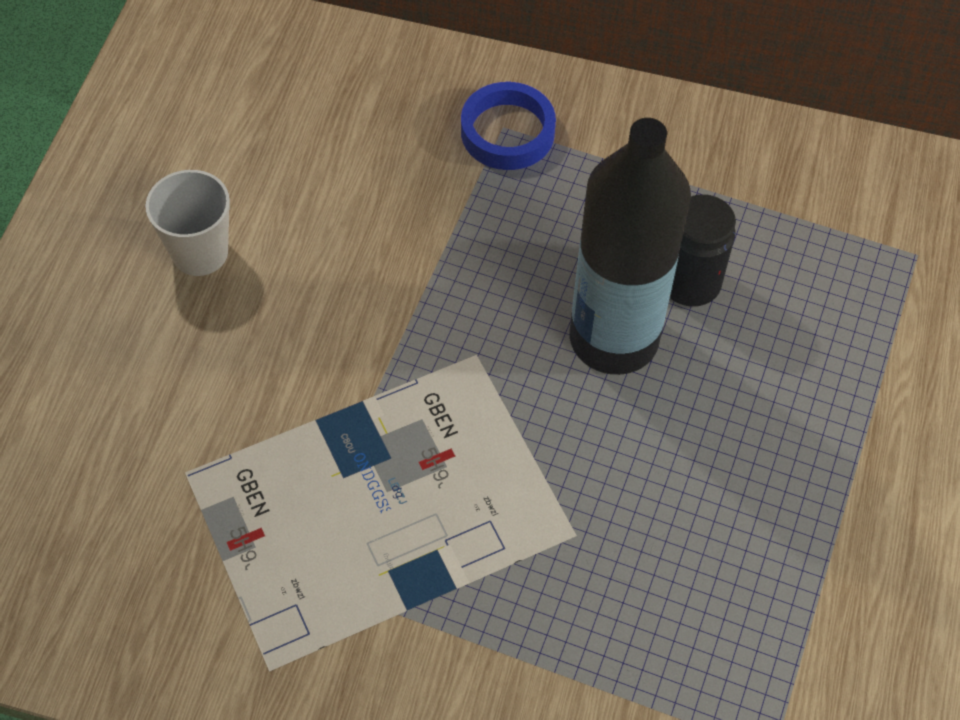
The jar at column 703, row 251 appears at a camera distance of one hundred forty-four centimetres.
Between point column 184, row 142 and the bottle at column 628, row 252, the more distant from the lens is point column 184, row 142.
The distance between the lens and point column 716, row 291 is one hundred fifty-one centimetres.
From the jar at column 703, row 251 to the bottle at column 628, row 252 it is sixteen centimetres.
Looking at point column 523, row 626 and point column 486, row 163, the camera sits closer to point column 523, row 626.
